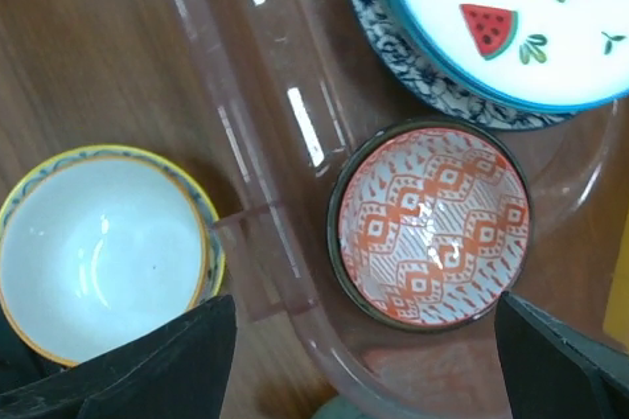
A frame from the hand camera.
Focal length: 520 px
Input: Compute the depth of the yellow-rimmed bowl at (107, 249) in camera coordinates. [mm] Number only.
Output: 293
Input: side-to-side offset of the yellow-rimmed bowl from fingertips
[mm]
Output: 146 left
